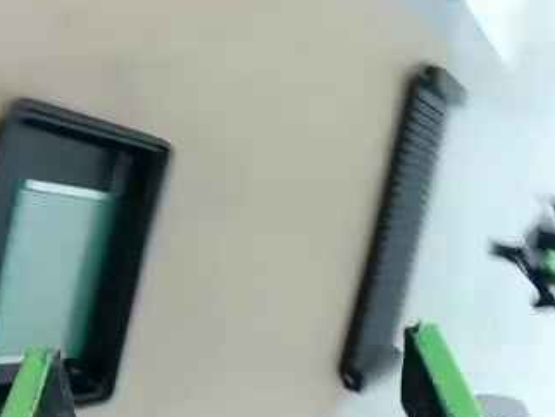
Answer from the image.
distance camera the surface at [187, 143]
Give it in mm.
about 469mm
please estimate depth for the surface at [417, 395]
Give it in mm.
about 125mm
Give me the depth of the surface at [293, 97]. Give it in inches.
about 23.3in
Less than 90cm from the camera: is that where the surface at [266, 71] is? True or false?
true
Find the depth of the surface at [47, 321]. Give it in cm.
about 38.7cm
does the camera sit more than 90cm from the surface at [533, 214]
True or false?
true
